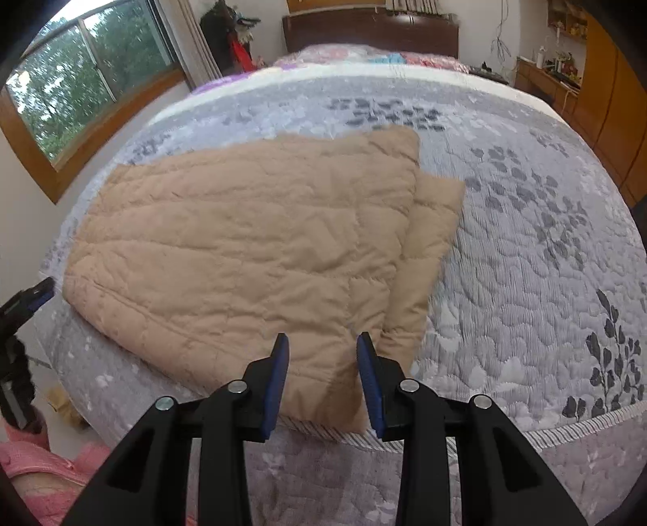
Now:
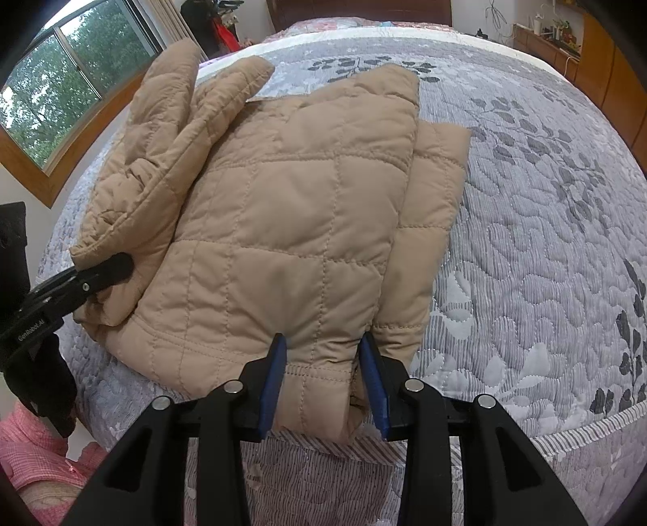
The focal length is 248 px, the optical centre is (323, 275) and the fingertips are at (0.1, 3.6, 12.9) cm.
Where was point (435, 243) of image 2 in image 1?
[431, 268]
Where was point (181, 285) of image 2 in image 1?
[224, 295]
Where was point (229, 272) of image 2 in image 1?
[272, 288]
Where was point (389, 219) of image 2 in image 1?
[395, 249]
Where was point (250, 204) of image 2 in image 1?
[291, 238]
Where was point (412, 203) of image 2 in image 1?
[413, 239]
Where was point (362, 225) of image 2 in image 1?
[376, 253]
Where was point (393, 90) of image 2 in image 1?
[400, 151]
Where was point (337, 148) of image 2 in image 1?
[357, 199]
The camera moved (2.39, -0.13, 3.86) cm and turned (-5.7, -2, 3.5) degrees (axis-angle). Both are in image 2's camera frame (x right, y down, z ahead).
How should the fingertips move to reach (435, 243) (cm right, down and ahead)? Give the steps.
In image 1: (431, 268)
Lens distortion: small
Without the rotation = (431, 268) rotated by (5.7, 2, -3.5) degrees = (441, 236)
Disparity in y = 236 − 243 = -7 px, too small to triangulate
Estimated depth ≈ 11.9 cm
Right of the camera ≈ 5.8 cm
Down from the camera ≈ -1.7 cm
Offset = (right, down, depth) − fingertips = (5.8, -1.7, 11.9) − (0.1, 3.6, 12.9) = (5.7, -5.3, -1.0) cm
Between the fingers? no
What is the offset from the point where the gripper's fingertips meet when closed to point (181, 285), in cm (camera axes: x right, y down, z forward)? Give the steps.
In image 1: (224, 295)
Lens distortion: too large to triangulate
Estimated depth ≈ 13.9 cm
Right of the camera ≈ -9.0 cm
Down from the camera ≈ 0.6 cm
Offset = (right, down, depth) − fingertips = (-9.0, 0.6, 13.9) − (0.1, 3.6, 12.9) = (-9.1, -3.0, 1.0) cm
Between the fingers? no
